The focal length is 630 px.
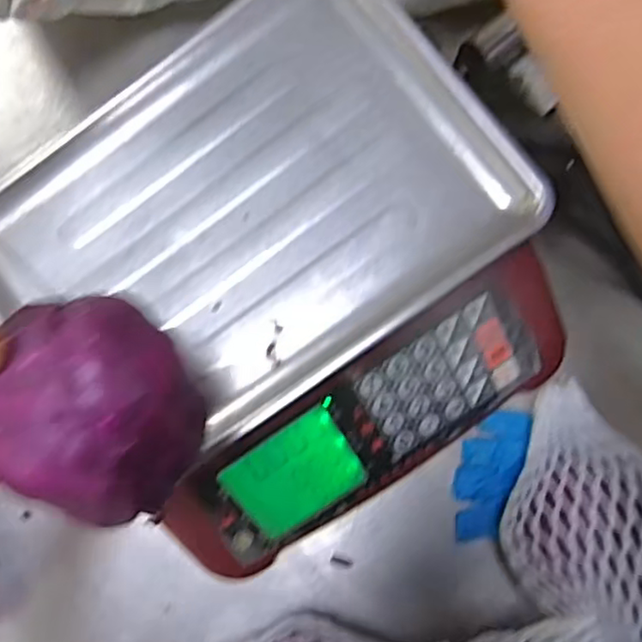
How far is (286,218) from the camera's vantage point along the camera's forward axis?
0.432 metres

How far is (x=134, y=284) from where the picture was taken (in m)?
0.417

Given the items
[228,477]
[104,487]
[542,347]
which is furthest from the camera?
[542,347]

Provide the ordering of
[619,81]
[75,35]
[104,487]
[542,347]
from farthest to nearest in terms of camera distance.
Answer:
1. [75,35]
2. [542,347]
3. [619,81]
4. [104,487]

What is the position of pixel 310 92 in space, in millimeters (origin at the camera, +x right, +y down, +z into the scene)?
(-10, -151, 444)

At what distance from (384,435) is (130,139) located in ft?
0.905

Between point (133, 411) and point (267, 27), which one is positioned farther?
point (267, 27)

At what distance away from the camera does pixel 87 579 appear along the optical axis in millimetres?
491

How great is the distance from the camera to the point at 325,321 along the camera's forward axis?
41.5 centimetres

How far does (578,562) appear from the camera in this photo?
1.332ft

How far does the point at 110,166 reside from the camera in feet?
1.441

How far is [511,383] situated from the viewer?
48.9 cm

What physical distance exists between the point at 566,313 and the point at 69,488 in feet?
1.390

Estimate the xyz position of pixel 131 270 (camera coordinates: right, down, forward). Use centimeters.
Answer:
(-12.9, -3.4, 42.2)

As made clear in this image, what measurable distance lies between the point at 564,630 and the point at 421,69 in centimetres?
36.9

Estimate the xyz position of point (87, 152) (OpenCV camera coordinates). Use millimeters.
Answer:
(-164, -117, 439)

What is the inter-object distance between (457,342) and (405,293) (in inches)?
2.48

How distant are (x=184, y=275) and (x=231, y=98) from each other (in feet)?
0.413

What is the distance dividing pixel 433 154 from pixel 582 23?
118 millimetres

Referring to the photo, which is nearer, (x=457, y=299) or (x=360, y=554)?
(x=457, y=299)

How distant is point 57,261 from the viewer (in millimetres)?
421

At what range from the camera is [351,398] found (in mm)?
441

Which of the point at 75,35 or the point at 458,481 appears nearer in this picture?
the point at 458,481
